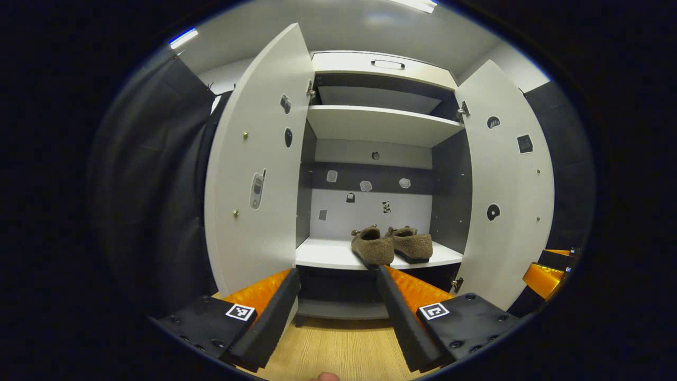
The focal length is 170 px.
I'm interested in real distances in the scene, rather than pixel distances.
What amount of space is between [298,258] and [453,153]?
618mm

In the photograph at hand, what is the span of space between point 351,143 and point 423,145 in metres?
0.30

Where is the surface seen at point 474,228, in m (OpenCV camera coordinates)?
(0.386, 0.112, 0.354)

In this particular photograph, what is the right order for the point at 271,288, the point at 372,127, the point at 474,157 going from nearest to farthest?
the point at 271,288 → the point at 474,157 → the point at 372,127

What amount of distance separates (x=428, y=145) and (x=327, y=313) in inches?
31.99

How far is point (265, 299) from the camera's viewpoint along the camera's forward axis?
0.08 m

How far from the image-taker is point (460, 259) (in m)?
0.37

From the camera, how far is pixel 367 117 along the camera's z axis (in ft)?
1.48

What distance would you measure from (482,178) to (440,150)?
273 mm

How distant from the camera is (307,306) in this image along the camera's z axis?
0.46 meters

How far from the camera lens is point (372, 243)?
355 millimetres

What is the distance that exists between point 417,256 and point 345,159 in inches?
17.98

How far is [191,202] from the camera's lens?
629 millimetres

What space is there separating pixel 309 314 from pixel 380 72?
87.5 cm

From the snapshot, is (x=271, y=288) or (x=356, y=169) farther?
(x=356, y=169)

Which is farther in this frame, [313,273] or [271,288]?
[313,273]

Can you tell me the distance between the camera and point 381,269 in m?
0.14

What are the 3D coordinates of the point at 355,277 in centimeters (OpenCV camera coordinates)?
(7.6, 39.6, 62.6)

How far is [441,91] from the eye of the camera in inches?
15.06

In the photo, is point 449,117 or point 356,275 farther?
point 356,275

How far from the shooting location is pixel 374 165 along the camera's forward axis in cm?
62.9

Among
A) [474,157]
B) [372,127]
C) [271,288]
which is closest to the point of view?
[271,288]

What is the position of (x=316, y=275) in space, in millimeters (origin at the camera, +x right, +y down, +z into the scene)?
(-89, 389, 624)
